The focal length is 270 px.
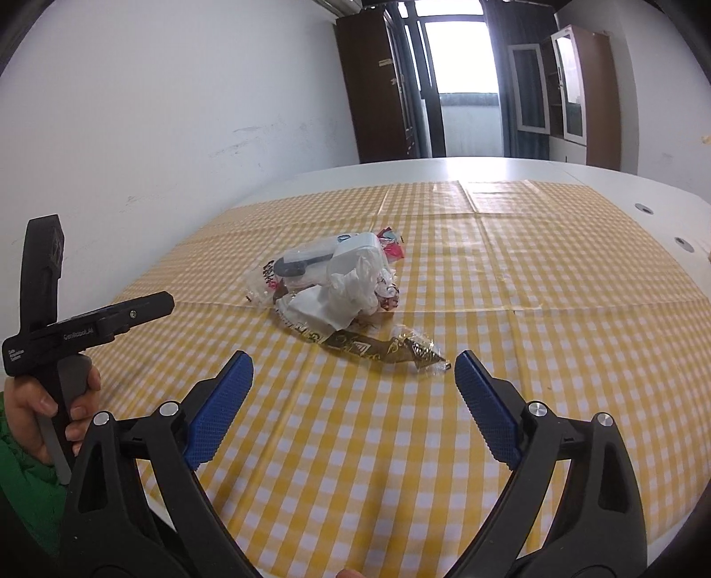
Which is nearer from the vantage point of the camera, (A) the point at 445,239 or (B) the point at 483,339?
(B) the point at 483,339

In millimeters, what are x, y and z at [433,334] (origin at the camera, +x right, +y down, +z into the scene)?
(74, 46, 248)

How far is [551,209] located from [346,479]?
0.563 meters

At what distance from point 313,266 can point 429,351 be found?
18.4cm

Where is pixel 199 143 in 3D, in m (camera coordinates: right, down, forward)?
(-0.543, -0.495, 0.752)

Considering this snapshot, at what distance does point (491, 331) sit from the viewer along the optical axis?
0.766 feet

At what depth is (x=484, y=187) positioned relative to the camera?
1.906 feet

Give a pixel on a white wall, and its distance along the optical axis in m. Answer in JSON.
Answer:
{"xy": [178, 111], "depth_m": 0.629}

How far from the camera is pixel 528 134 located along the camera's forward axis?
2.233 m

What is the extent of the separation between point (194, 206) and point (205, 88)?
0.475 metres

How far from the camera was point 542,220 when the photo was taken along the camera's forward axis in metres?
0.398

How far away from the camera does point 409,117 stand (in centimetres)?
216.9

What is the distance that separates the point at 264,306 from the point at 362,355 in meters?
0.163

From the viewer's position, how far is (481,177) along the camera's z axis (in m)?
0.660

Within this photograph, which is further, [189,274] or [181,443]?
[189,274]

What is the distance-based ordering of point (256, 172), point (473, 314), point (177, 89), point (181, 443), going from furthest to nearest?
point (256, 172) → point (177, 89) → point (473, 314) → point (181, 443)

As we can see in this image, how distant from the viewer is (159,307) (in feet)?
0.532

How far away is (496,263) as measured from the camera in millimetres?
320

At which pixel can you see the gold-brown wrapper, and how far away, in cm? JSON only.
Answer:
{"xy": [382, 346], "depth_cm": 24.0}
